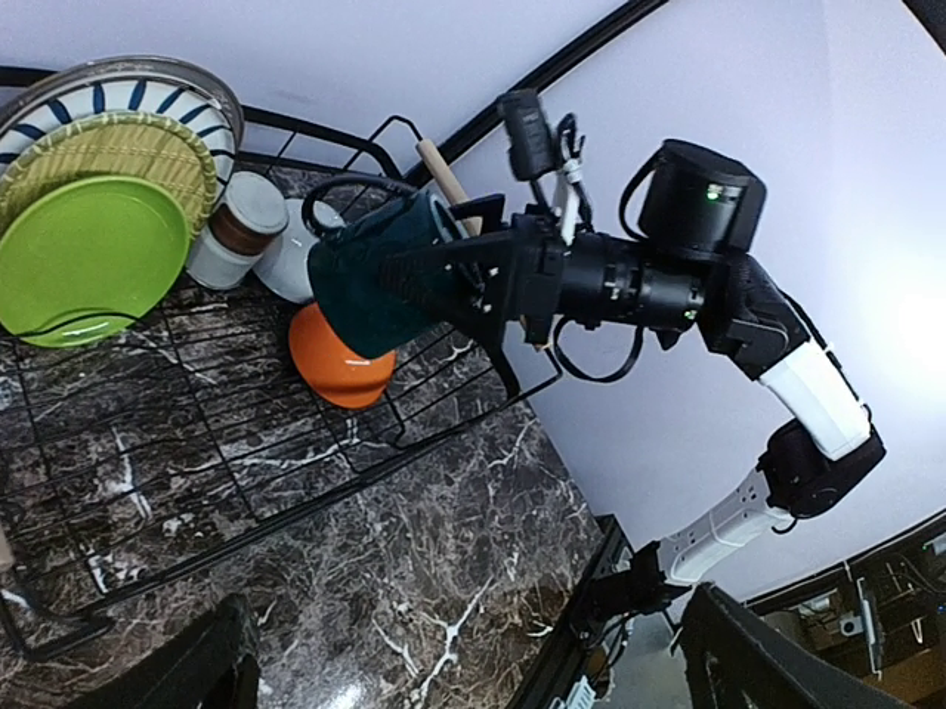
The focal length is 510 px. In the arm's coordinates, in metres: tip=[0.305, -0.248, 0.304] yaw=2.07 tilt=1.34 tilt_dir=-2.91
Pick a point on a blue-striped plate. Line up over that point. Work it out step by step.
Blue-striped plate: at (150, 95)
Spot straight below the gripper: (125, 667)
Error right in the picture: about -0.164 m (measured in the arm's xy plane; from this camera angle, the point appears right of the landing spot)
Error up in the picture: about 0.250 m
Picture right, in the arm's axes = (cos(yaw), sin(yaw)) = (cos(2.07), sin(2.07)) = (-0.479, 0.878)
Picture up, in the arm's axes = (-sin(yaw), cos(yaw)) = (-0.878, -0.479)
Move = error right * picture right + error up * picture up = -0.164 * (-0.479, 0.878) + 0.250 * (-0.878, -0.479) = (-0.141, -0.264) m
New position = tip + move = (0.305, -0.248) + (-0.141, -0.264) = (0.164, -0.512) m
Length of the move = sqrt((-0.141)^2 + (-0.264)^2) = 0.299 m
Lined up to begin with (within 0.02 m)? 0.299 >= 0.02, so no
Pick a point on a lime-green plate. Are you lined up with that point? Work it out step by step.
Lime-green plate: at (96, 247)
Spot straight below the gripper: (125, 667)
Error right in the picture: about -0.139 m
Error up in the picture: about 0.215 m
Picture right, in the arm's axes = (cos(yaw), sin(yaw)) = (cos(2.07), sin(2.07)) = (-0.479, 0.878)
Picture up, in the arm's axes = (-sin(yaw), cos(yaw)) = (-0.878, -0.479)
Move = error right * picture right + error up * picture up = -0.139 * (-0.479, 0.878) + 0.215 * (-0.878, -0.479) = (-0.122, -0.225) m
New position = tip + move = (0.305, -0.248) + (-0.122, -0.225) = (0.183, -0.473) m
Length of the move = sqrt((-0.122)^2 + (-0.225)^2) = 0.256 m
Lined up (within 0.02 m)? 0.256 >= 0.02, so no
